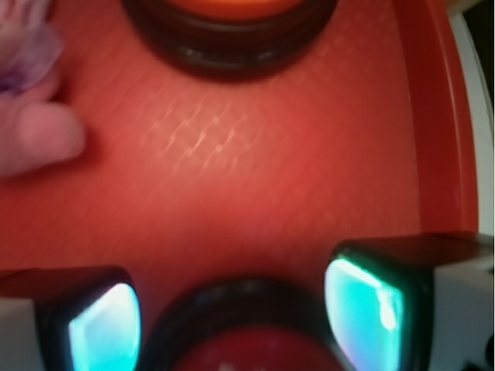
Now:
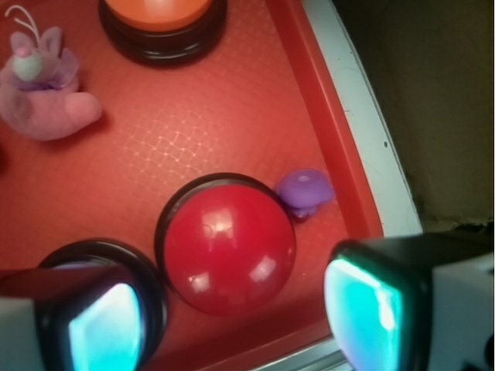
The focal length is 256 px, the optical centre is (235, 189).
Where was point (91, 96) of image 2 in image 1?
[69, 114]
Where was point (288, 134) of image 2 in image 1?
[381, 228]
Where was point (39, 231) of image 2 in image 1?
out of view
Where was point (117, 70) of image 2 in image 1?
[130, 68]
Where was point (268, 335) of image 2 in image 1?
out of view
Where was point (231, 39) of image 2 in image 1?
[329, 51]
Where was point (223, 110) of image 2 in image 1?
[291, 172]
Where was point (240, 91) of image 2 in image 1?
[324, 143]
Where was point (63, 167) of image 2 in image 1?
[17, 216]
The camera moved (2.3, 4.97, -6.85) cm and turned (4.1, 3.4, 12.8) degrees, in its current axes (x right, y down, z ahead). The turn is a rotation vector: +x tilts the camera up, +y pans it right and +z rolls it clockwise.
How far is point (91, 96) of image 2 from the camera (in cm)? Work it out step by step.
Match in image 1: (69, 114)
Lens distortion: too large to triangulate
Depth ≈ 14.8 cm
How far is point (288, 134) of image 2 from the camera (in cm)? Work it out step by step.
Match in image 1: (381, 228)
Lens distortion: too large to triangulate
Depth ≈ 17.9 cm
